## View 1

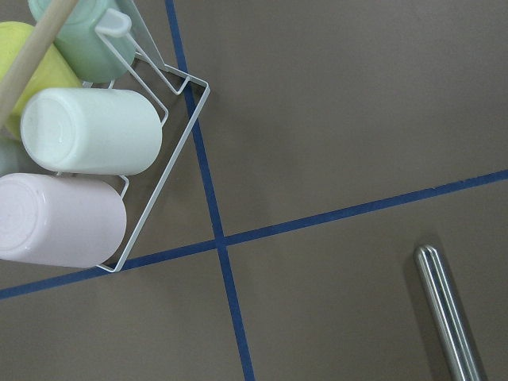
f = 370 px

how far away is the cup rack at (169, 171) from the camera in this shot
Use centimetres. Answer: Around 40 cm.
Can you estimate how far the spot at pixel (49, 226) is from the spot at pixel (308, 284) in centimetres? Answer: Around 25 cm.
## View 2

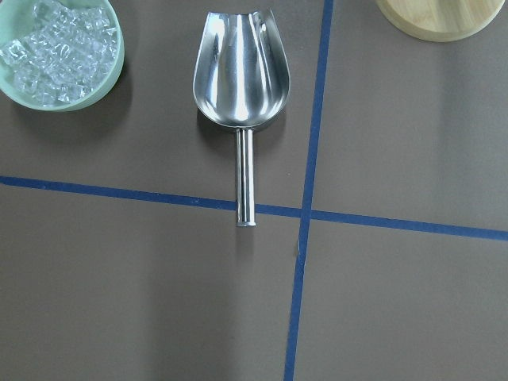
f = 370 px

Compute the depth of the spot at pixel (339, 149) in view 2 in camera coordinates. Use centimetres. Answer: Around 40 cm.
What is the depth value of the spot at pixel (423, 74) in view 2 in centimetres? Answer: Around 40 cm.
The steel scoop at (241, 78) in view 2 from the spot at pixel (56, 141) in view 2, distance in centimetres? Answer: Around 22 cm.
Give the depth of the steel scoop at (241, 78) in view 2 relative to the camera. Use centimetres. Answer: Around 38 cm.
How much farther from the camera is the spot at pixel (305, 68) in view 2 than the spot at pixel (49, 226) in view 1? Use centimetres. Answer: 17 cm.
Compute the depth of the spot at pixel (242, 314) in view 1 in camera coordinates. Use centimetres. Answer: Around 38 cm.
